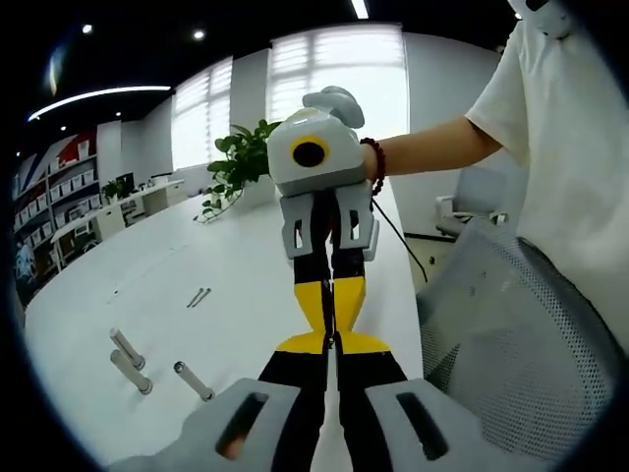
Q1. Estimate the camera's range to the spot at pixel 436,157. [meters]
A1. 0.235 meters.

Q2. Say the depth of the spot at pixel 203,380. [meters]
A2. 0.167 meters.

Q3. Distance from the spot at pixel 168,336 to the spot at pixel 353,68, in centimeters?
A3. 268.5 centimeters.

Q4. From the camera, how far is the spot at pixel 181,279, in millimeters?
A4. 343 millimeters.

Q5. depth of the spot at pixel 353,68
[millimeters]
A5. 1782 millimeters.

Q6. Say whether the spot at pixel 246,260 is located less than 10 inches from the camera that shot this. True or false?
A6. False.

